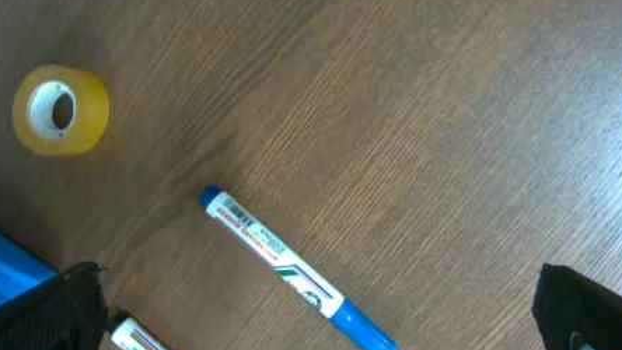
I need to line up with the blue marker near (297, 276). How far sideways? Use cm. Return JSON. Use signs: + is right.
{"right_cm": -1.5}
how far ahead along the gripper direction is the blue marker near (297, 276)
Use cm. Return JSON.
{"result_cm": 12.3}
